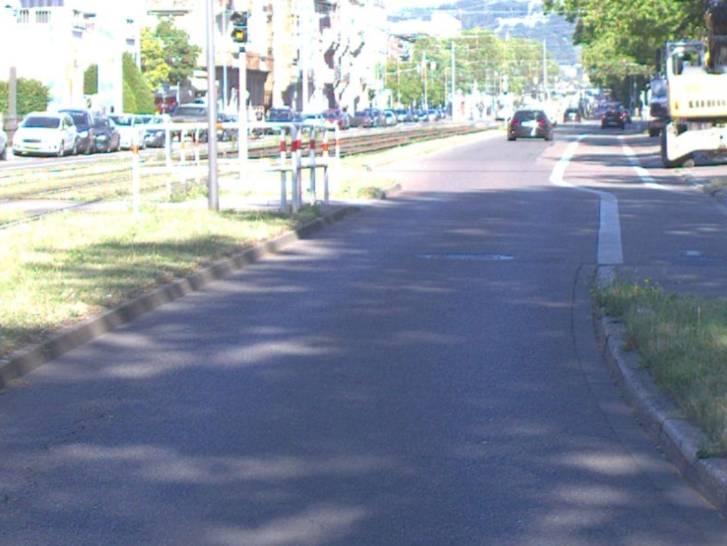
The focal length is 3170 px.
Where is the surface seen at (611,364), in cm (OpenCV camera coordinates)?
(151, 55, 1932)

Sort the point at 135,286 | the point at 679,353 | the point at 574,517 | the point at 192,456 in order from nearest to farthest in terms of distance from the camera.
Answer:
1. the point at 574,517
2. the point at 192,456
3. the point at 679,353
4. the point at 135,286

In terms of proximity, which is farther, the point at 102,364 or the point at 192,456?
the point at 102,364

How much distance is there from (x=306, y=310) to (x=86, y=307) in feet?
10.2

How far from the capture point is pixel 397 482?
13.4 metres

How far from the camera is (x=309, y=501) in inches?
500

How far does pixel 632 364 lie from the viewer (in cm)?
1929

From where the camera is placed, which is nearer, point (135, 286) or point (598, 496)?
point (598, 496)

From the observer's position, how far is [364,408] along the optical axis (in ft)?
54.3

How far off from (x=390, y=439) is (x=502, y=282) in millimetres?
12512

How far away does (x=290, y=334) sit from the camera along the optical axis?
21.4 meters

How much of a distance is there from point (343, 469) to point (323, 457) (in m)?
0.48

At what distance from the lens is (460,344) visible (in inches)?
814

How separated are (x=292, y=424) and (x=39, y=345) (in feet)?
10.1

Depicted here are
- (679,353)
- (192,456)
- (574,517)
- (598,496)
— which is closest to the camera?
(574,517)

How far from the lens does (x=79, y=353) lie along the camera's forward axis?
1919 cm

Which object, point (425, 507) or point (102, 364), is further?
point (102, 364)

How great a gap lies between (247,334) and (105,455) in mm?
7029

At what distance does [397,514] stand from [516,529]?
0.63 m

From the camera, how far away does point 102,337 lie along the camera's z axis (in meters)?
20.1

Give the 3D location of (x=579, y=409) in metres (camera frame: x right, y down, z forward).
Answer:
(1.13, 0.71, 16.68)

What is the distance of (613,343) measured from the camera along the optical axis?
20.9 meters

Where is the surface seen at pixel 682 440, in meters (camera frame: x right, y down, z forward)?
(1.51, 0.79, 15.11)
